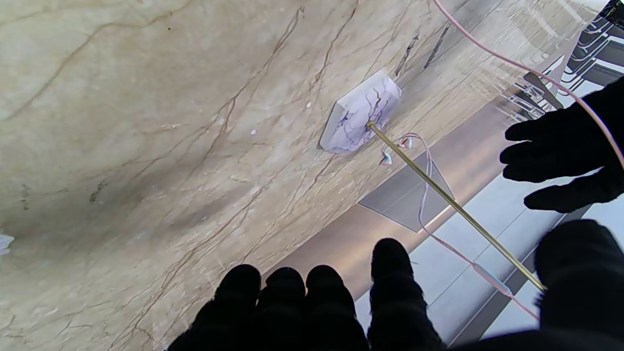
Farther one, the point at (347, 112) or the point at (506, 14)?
point at (506, 14)
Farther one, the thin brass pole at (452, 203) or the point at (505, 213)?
point at (505, 213)
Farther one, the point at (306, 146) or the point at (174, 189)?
point at (306, 146)
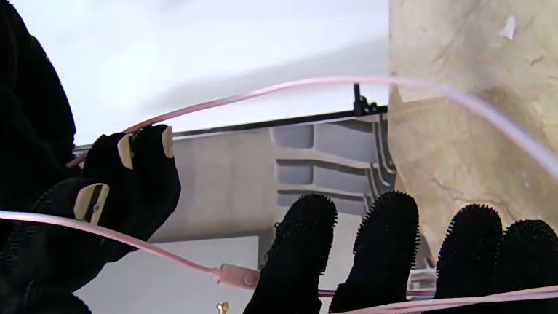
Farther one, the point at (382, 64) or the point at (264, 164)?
point at (382, 64)
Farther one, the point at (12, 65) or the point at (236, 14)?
point at (236, 14)
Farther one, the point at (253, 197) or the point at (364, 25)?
point at (364, 25)
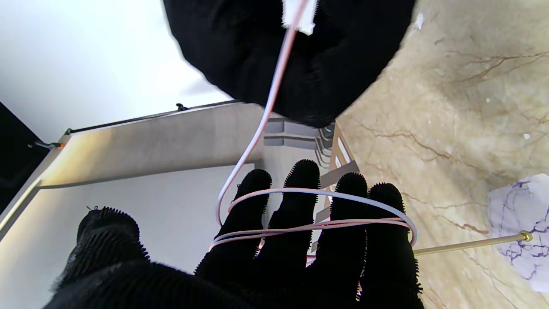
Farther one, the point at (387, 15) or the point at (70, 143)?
point at (70, 143)
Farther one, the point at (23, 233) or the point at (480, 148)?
point at (23, 233)
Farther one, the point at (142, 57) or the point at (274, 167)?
point at (142, 57)
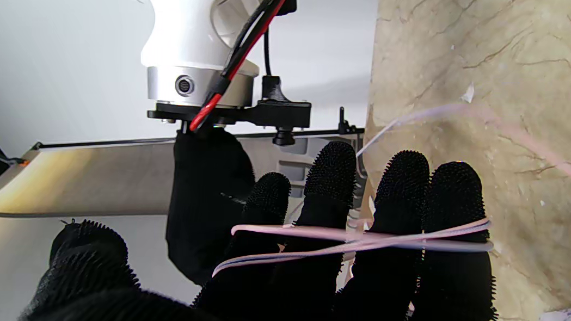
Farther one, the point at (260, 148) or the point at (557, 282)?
point at (260, 148)
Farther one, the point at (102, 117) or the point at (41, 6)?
point at (102, 117)
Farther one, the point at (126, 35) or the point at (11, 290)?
point at (126, 35)
